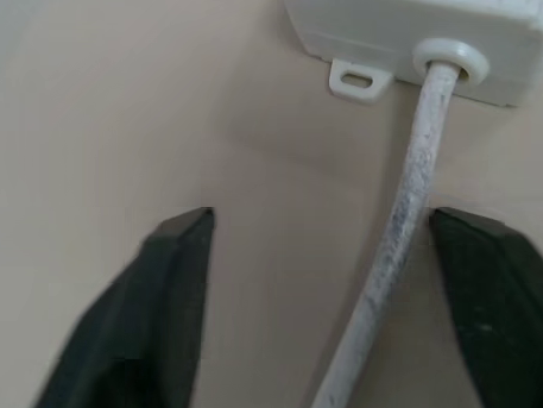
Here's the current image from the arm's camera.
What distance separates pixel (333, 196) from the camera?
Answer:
0.108 metres
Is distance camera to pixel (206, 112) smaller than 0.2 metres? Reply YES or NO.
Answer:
YES
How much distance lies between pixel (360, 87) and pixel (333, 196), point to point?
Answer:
0.028 metres
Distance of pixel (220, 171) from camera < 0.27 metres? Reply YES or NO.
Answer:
YES
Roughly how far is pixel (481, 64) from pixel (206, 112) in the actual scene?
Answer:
0.068 metres
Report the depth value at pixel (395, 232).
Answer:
0.092 metres
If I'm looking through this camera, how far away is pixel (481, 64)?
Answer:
0.093 metres
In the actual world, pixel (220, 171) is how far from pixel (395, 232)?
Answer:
0.048 metres
